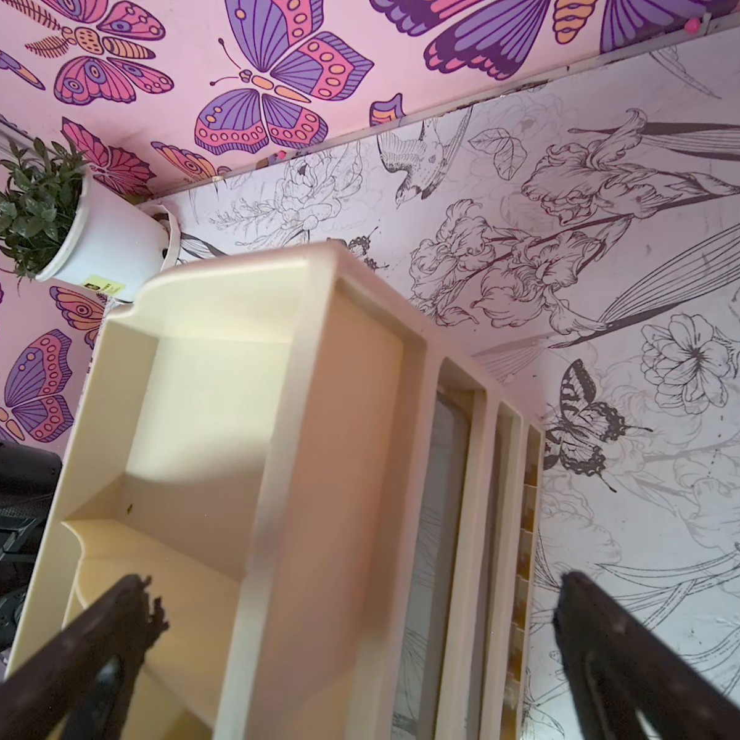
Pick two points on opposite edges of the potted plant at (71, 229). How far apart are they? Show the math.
Actual span: about 14.7 cm
Edges: (35, 279), (103, 186)
Span in the image = sqrt((103 - 35)^2 + (279 - 186)^2) = 115 px
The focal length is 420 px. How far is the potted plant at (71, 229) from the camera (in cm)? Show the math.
Depth = focal length * actual span / span in the image = 420 * 14.7 / 115 = 53.7 cm
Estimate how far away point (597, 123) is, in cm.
35.0
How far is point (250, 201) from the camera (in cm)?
58.3
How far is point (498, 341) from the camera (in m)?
0.353
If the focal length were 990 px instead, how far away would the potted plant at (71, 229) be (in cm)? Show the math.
Depth = focal length * actual span / span in the image = 990 * 14.7 / 115 = 126.5 cm
